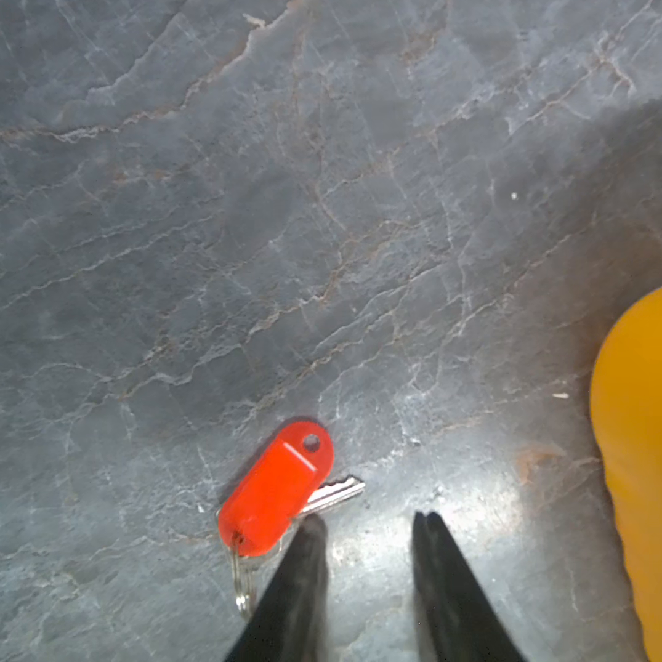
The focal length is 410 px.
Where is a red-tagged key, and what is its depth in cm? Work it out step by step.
Location: (293, 468)
Edges: (251, 469), (302, 507)
Span in pixels = √((302 - 251)² + (507 - 469)²) = 64 px
Real span ≈ 2.2 cm
Depth = focal length × real span / span in pixels = 410 × 2.2 / 64 = 14.1 cm
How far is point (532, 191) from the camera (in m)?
0.152
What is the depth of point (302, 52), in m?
0.144
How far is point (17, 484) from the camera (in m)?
0.141
